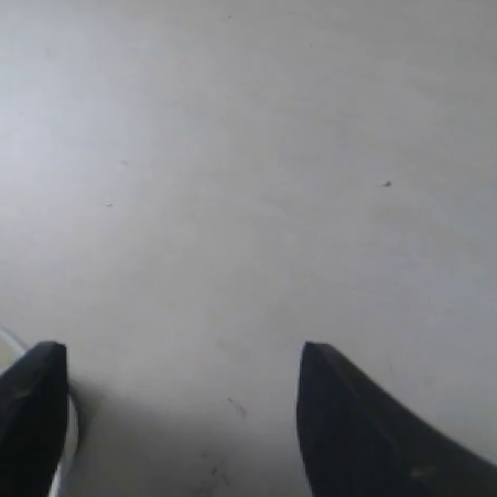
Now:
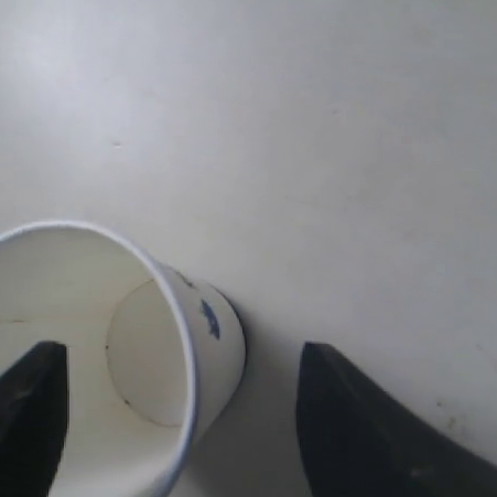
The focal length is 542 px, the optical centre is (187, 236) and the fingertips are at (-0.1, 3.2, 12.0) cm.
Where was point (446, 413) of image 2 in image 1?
[210, 462]
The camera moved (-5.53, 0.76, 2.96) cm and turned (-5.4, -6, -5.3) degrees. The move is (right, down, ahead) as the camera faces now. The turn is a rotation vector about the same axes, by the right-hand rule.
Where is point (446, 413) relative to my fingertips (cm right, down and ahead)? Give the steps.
Match in image 1: (210, 462)
Lens distortion: small
With the camera's turn undone = (210, 462) rotated by (5.4, 6, 5.3) degrees = (247, 409)
Parallax in x = 247 − 446 = -199 px
Pixels from centre = 247 − 187 = 60 px
Depth = (focal length × move right − pixels from centre × move ahead) ÷ parallax = (542 × (-5.53) − 60 × 2.96) ÷ (-199) = (-2997.26 − 177.6) ÷ (-199) = -3174.86 ÷ (-199) = 16.0 cm
Right of the camera = (x − centre x) × depth ÷ focal length = (446 − 187) × 16.0 ÷ 542 = 7.6 cm
Down from the camera = (y − centre y) × depth ÷ focal length = (413 − 236) × 16.0 ÷ 542 = 5.2 cm
Offset = (right, down, depth) − fingertips = (7.6, 5.2, 16.0) − (-0.1, 3.2, 12.0) = (7.7, 2.0, 4.0) cm
Would the fingertips close on that exact spot? no
